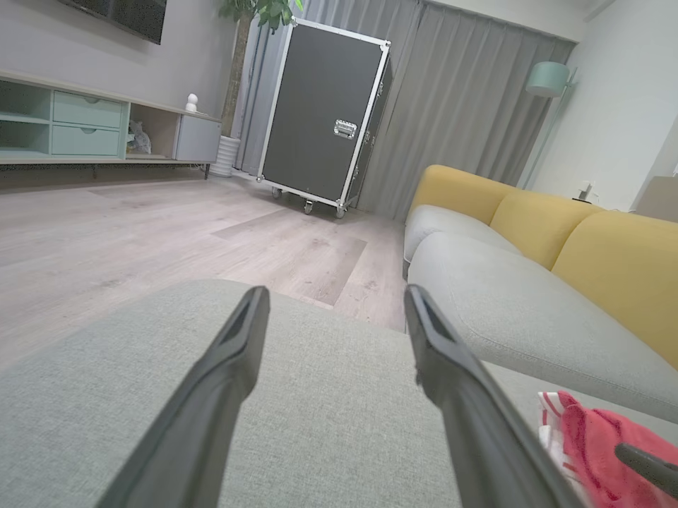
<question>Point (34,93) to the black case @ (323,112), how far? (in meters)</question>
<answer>1.65 metres</answer>
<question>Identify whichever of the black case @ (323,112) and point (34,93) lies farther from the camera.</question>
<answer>the black case @ (323,112)</answer>
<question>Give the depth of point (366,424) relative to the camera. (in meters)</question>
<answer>0.28 metres</answer>
